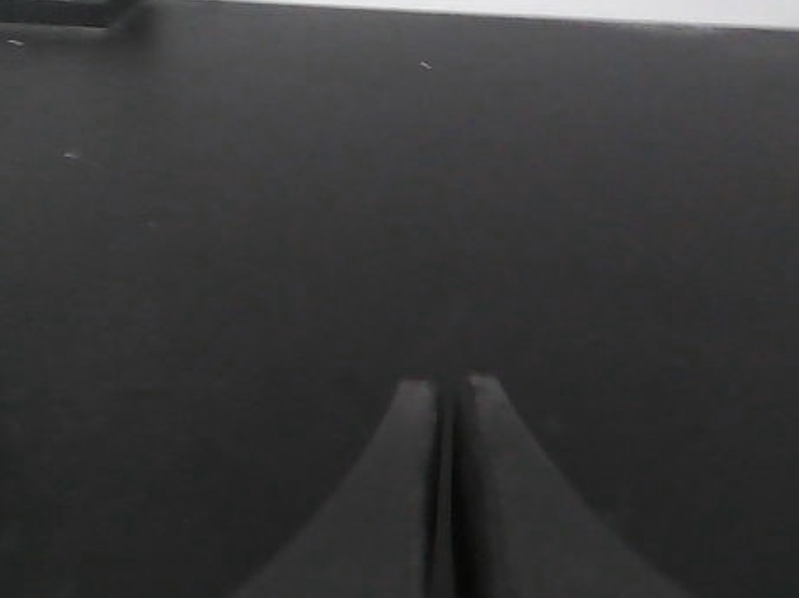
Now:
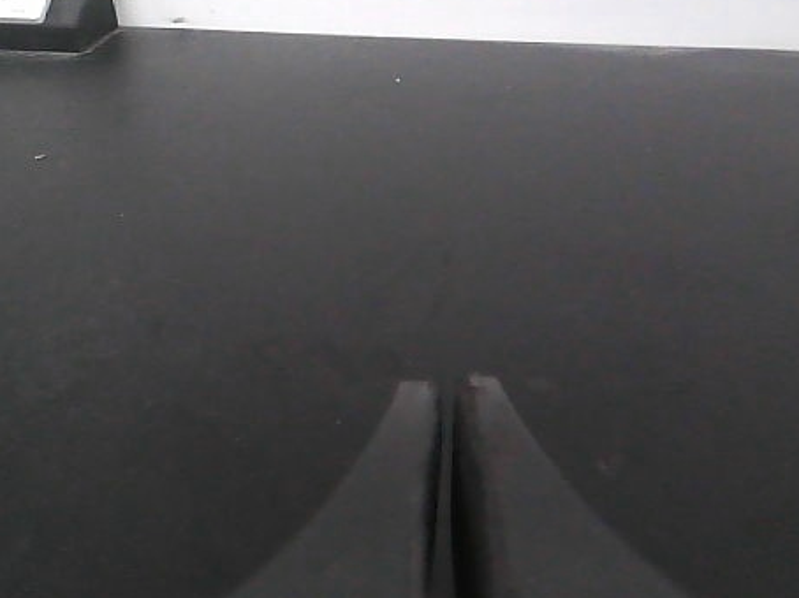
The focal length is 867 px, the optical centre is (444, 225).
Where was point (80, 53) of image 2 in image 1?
[107, 28]
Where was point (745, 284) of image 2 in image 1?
[759, 314]
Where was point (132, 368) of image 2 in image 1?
[165, 401]
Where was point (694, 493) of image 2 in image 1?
[695, 553]
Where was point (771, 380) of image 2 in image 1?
[778, 428]
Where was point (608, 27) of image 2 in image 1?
[638, 3]
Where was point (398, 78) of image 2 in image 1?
[424, 61]
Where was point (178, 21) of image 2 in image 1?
out of view
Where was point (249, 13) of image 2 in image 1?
out of view
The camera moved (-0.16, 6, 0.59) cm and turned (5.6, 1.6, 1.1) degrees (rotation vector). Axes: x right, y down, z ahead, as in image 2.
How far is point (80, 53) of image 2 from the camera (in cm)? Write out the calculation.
In image 1: (107, 28)
Lens distortion: small
Corrected for the turn = (107, 28) rotated by (-5.6, -1.6, -1.1) degrees = (82, 120)
Shift in y = 120 - 53 = 67 px
Pixels from centre = 120 - 225 = -105 px
Depth = (focal length · move down - pixels from centre · move ahead) / shift = (867 · 6 - (-105) · 0.59) / 67 = (5202 - (-61.95)) / 67 = 5263.95 / 67 = 78.6 cm
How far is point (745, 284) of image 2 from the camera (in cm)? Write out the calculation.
In image 1: (759, 314)
Lens distortion: small
Corrected for the turn = (759, 314) rotated by (-5.6, -1.6, -1.1) degrees = (739, 394)
Shift in y = 394 - 284 = 110 px
Pixels from centre = 394 - 225 = 169 px
Depth = (focal length · move down - pixels from centre · move ahead) / shift = (867 · 6 - 169 · 0.59) / 110 = (5202 - 99.71) / 110 = 5102.29 / 110 = 46.4 cm
